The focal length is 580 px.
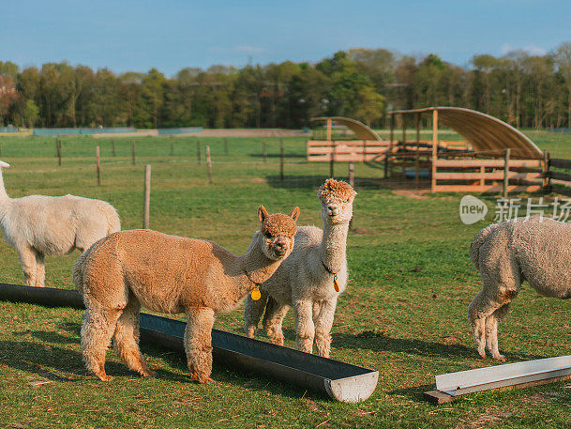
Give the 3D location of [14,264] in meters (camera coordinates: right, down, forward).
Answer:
(-5.44, 1.00, 11.81)

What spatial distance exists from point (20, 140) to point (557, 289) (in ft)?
116

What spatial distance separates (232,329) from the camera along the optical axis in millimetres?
7674

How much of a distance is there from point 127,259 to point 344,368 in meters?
2.25

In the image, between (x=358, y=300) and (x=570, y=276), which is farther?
(x=358, y=300)

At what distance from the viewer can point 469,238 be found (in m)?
14.3

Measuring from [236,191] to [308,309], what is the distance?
17.6 metres

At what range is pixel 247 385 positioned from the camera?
552 cm

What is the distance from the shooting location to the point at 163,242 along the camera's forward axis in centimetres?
569

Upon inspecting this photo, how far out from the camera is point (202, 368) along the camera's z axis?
5475 mm

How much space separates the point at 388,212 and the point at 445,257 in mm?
6857

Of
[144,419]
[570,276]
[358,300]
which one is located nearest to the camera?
[144,419]

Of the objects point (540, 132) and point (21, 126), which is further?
point (21, 126)

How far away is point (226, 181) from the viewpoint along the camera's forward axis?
27.1m

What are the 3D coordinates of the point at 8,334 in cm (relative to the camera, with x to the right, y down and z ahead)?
(-334, 145, 711)

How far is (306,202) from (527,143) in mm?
9976

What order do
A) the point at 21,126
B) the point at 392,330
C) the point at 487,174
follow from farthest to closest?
the point at 21,126 → the point at 487,174 → the point at 392,330

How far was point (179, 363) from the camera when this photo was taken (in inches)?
248

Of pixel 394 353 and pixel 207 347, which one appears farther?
pixel 394 353

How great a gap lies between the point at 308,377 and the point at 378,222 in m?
12.3

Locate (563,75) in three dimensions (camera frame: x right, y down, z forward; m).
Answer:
(10.30, -5.13, 21.46)

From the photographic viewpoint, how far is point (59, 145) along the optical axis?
97.7 ft

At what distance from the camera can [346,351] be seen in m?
6.71
